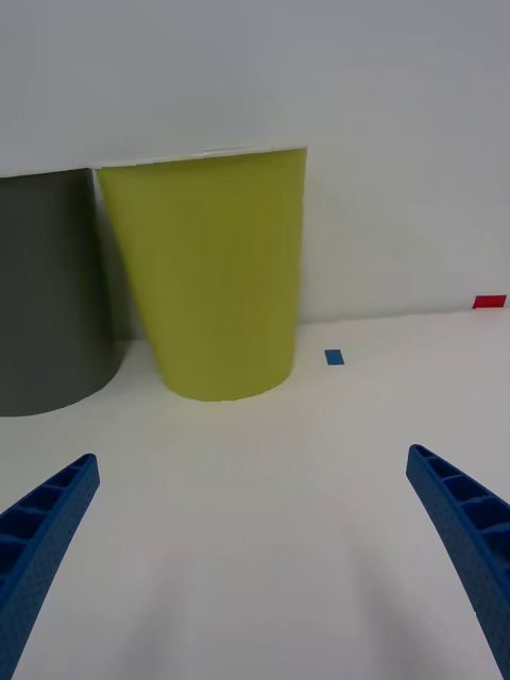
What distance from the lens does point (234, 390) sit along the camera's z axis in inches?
16.75

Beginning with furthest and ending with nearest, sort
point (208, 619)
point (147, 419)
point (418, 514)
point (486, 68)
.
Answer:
1. point (486, 68)
2. point (147, 419)
3. point (418, 514)
4. point (208, 619)

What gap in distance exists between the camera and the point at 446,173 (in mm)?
509

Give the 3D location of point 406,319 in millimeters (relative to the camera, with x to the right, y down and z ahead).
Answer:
(215, -30, 585)

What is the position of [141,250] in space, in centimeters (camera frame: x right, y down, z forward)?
(-9.8, -8.0, 36.5)

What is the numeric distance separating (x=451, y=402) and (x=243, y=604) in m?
0.270

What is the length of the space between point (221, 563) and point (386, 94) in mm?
495

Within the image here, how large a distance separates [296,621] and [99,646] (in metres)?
0.107

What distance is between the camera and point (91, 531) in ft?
0.954

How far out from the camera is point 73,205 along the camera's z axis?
1.250ft

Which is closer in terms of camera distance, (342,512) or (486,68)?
(342,512)

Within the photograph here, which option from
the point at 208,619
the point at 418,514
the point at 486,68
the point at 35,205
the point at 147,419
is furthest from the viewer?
the point at 486,68

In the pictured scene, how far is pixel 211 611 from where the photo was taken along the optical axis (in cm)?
23.5

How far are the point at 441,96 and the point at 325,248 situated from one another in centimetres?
21.1

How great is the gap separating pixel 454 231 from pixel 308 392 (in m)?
0.307

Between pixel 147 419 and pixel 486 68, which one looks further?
pixel 486 68

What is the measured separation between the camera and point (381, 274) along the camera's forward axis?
56.8cm

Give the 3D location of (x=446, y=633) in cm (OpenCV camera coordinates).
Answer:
(10.1, 15.3, 21.6)

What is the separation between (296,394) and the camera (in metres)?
0.432

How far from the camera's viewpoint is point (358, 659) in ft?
0.682

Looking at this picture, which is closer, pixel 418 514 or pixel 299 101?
pixel 418 514

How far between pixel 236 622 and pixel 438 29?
1.868 feet

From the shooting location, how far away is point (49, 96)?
449mm
